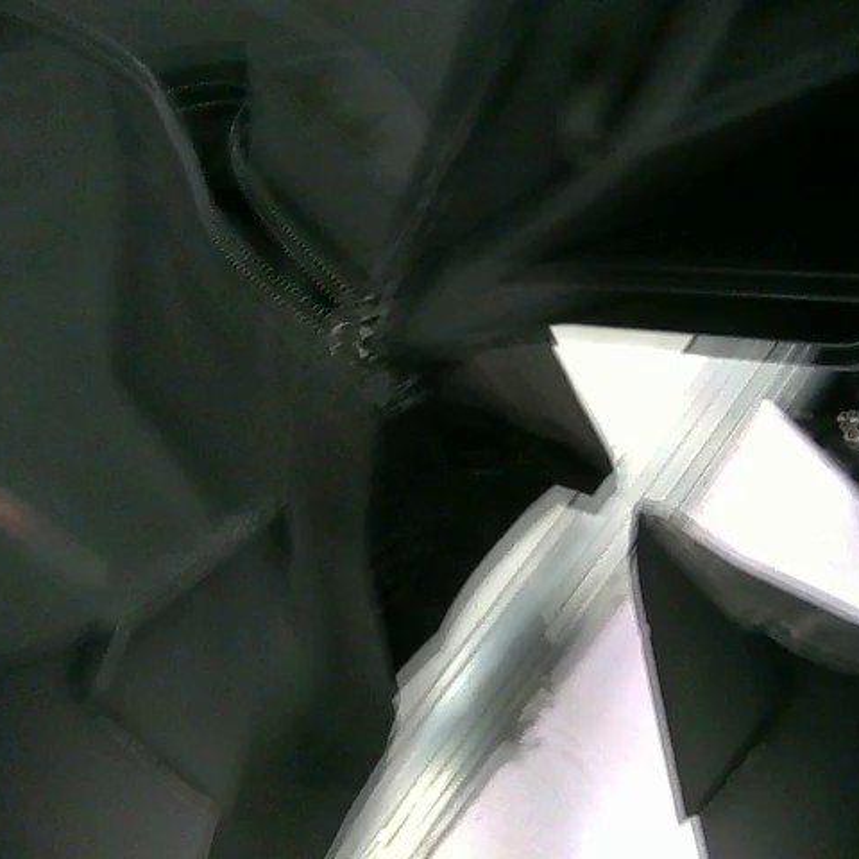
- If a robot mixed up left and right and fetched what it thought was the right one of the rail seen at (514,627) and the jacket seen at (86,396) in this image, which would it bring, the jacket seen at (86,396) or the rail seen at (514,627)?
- The jacket.
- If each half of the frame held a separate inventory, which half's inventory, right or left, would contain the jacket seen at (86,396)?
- Left.
